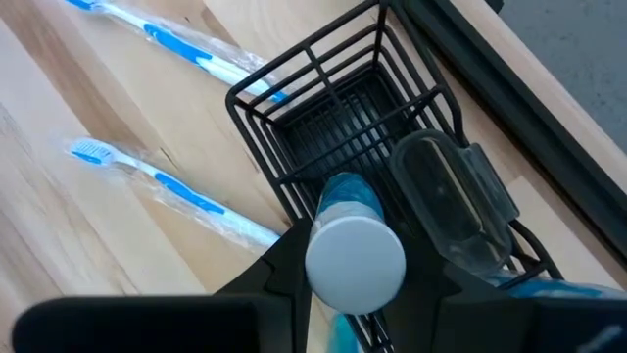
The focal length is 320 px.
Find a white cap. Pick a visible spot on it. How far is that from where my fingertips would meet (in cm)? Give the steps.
Where the fingertips would meet: pixel (344, 231), depth ≈ 10.9 cm
White cap: pixel (356, 254), depth ≈ 7.0 cm
Forward = object depth − fingertip depth = 7.0 − 10.9 = -3.9 cm
Right of the fingertips ≈ -0.1 cm
Down from the fingertips ≈ -0.1 cm
Distance = √(forward² + right² + down²) = √((-3.9)² + (-0.1)² + (-0.1)²) = 3.9 cm
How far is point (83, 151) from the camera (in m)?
0.223
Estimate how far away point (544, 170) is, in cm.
19.5
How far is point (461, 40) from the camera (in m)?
0.189
